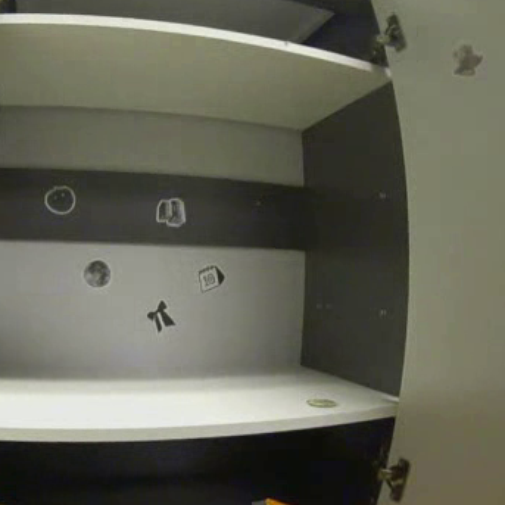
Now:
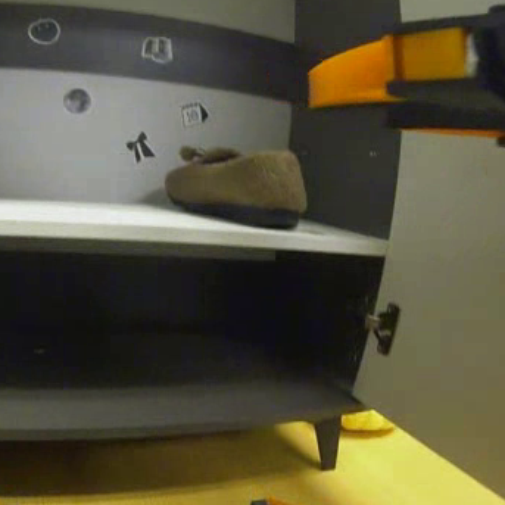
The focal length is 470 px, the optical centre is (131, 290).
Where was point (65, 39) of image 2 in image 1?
[81, 207]
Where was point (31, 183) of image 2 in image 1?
[59, 348]
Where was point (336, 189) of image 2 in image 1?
[350, 347]
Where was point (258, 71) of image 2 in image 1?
[269, 222]
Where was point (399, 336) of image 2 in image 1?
[409, 484]
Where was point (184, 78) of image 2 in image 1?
[198, 241]
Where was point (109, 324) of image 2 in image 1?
[141, 476]
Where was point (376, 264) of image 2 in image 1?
[387, 423]
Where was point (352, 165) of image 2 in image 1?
[363, 325]
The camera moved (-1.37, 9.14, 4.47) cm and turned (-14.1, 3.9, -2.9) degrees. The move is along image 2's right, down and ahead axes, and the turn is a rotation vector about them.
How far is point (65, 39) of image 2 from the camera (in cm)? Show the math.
Match in image 1: (81, 207)
Lens distortion: too large to triangulate
Estimated depth: about 56.3 cm
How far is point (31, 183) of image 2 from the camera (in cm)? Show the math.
Match in image 1: (59, 348)
Lens distortion: too large to triangulate
Estimated depth: about 62.3 cm
